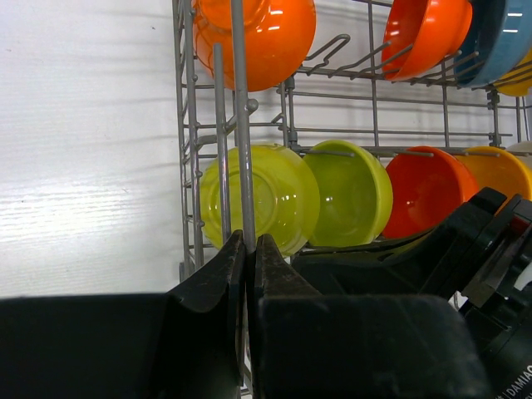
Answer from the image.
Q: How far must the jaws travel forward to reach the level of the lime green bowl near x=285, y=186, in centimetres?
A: 8.6
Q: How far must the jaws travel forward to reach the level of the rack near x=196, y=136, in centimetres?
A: 16.0
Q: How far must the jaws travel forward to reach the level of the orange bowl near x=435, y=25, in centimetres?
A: 21.3
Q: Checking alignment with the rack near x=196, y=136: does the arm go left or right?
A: left
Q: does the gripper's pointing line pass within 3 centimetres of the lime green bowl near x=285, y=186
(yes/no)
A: No
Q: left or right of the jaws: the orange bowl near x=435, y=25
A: right
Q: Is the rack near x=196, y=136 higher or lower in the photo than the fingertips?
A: Higher
